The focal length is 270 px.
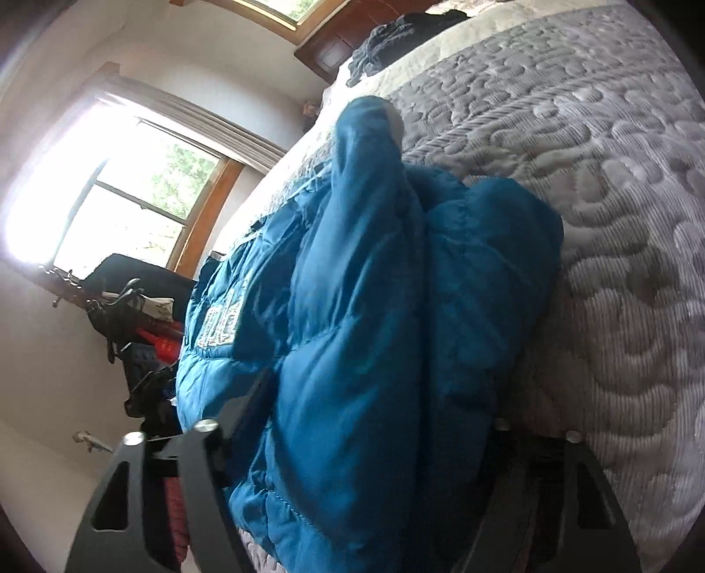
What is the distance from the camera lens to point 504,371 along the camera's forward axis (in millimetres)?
68

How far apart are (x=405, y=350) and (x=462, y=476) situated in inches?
1.69

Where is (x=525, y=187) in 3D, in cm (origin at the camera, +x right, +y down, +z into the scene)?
(8.1, -5.3, 9.9)

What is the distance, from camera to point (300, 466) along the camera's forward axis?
76 millimetres

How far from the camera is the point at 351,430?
0.065 m

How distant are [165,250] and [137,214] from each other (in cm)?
38.1

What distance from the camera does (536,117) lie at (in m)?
0.098

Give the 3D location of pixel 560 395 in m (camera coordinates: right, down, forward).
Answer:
(0.070, 0.032, 0.067)

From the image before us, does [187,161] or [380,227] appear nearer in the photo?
[380,227]

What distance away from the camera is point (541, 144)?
94 mm

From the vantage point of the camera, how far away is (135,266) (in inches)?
44.77

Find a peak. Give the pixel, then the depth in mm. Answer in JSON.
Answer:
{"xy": [365, 115], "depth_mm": 99}

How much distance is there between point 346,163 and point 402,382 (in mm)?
80

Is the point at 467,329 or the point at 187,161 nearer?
the point at 467,329

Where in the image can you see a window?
[131, 185]

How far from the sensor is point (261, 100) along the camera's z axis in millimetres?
2090

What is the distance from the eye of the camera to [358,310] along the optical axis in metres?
0.076

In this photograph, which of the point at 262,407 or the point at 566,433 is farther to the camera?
the point at 262,407

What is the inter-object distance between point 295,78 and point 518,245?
10.193 feet
